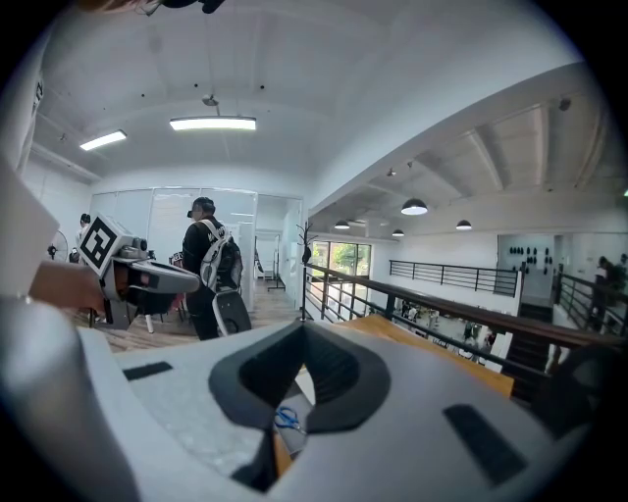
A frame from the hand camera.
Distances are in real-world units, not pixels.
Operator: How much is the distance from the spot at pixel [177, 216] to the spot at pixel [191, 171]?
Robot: approximately 0.903 m
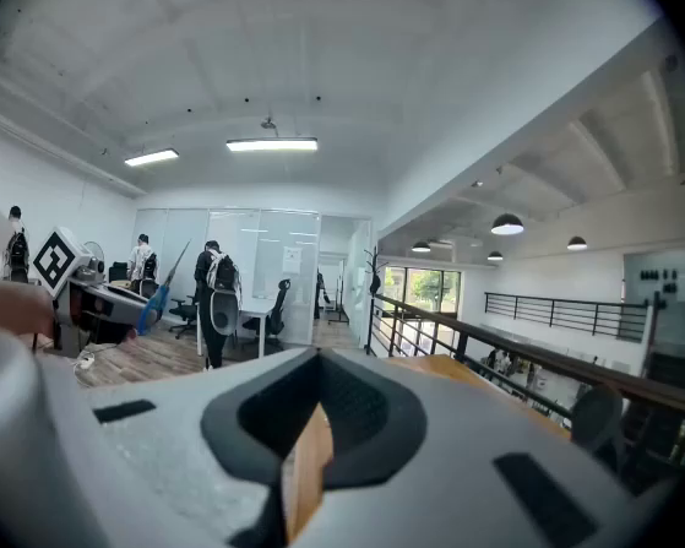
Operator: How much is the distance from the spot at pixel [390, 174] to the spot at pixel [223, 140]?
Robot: approximately 3.016 m
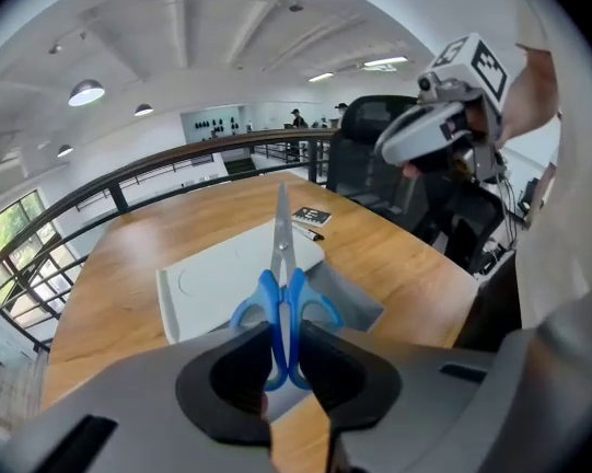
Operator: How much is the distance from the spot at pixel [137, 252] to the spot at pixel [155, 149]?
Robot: approximately 6.451 m
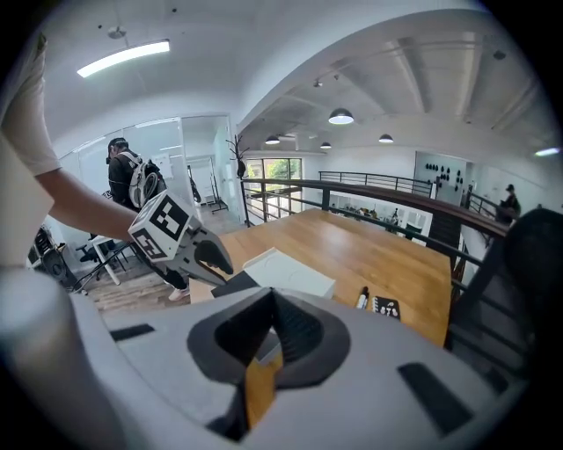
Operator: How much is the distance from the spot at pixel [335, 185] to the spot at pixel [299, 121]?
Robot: approximately 5.395 m
